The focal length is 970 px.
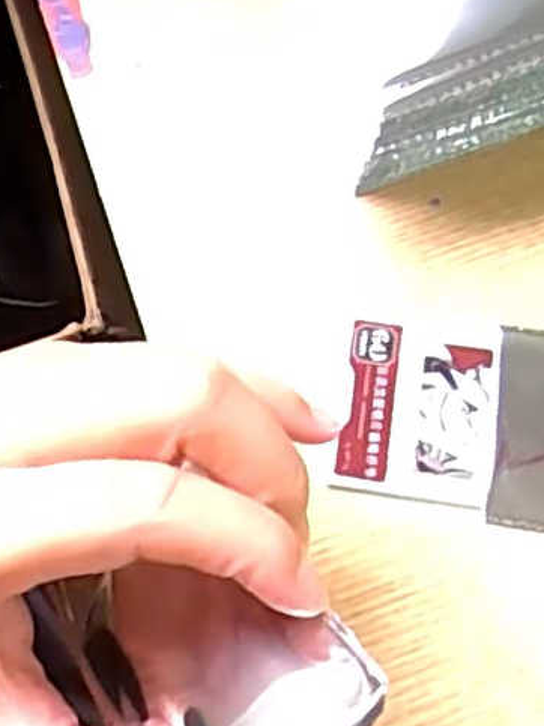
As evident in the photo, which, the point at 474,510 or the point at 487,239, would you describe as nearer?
the point at 474,510

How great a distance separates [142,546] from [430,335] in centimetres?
18.4

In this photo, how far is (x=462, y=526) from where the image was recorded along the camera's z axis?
13.42 inches

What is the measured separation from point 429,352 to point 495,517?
0.063m

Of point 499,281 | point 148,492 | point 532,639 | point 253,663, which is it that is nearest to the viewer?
point 148,492

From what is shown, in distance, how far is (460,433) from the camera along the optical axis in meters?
0.351

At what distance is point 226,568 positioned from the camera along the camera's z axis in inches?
8.18

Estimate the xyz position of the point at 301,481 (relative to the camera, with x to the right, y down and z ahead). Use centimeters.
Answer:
(0.7, 2.6, 22.4)

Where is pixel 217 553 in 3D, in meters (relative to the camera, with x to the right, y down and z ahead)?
(-0.011, 0.039, 0.207)

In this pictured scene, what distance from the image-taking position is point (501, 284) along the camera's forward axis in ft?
1.210

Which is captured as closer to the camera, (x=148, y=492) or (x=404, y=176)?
(x=148, y=492)

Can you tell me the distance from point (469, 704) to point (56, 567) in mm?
170

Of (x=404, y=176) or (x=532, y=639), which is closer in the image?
(x=532, y=639)

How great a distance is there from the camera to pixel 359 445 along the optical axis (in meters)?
0.350

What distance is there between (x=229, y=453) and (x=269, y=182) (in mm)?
196

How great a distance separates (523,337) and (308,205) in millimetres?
97

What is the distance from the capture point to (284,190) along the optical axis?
1.266ft

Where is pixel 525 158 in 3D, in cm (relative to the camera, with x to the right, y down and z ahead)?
(10.4, -8.4, 38.9)

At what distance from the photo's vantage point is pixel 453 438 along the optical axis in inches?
13.81

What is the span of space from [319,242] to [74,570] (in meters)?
0.197

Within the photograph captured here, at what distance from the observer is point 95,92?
413mm

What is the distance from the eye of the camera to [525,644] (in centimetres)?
32.8

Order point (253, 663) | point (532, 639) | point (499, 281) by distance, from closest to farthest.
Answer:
point (253, 663) → point (532, 639) → point (499, 281)
